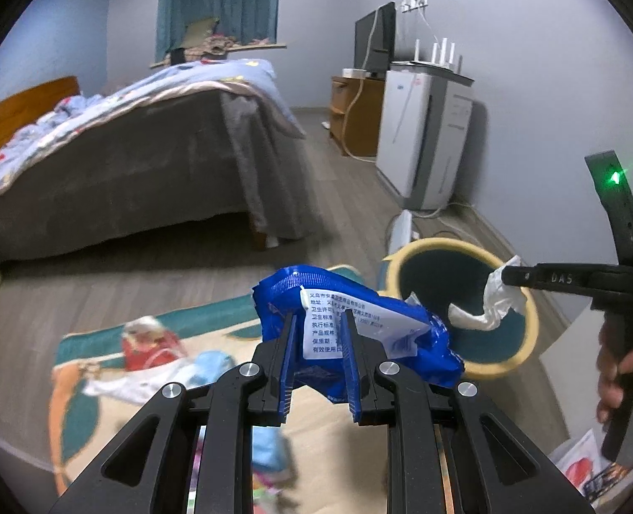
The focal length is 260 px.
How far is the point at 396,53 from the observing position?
997 millimetres

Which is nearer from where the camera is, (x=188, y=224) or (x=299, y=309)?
(x=299, y=309)

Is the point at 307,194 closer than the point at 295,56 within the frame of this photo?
Yes

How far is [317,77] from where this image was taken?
2.433 metres

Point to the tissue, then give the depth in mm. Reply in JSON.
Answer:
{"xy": [499, 302], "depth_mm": 206}

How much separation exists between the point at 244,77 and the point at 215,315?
22.93 inches

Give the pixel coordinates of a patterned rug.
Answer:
[111, 370]

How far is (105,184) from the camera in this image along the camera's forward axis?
0.546m

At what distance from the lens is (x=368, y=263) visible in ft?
2.495

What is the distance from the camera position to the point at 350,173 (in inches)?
49.92

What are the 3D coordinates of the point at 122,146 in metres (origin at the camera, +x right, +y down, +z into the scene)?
(-0.532, -0.302, 0.512)

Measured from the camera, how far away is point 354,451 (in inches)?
7.80

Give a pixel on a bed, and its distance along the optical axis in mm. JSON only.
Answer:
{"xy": [131, 160], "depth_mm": 535}

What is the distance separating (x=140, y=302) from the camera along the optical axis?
0.597m

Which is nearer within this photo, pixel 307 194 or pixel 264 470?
pixel 264 470

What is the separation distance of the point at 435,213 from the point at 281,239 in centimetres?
64.5

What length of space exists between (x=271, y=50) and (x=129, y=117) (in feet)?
8.394

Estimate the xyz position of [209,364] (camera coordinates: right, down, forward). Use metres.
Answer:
(-0.114, 0.113, 0.240)

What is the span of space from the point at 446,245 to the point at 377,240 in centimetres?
43.7

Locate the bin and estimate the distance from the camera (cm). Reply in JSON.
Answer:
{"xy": [529, 316], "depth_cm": 28.4}

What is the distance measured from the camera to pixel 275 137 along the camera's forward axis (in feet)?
2.058

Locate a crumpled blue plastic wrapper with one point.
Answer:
(357, 315)

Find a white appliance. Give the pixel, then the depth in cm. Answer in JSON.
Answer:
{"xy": [426, 135], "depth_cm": 80.7}
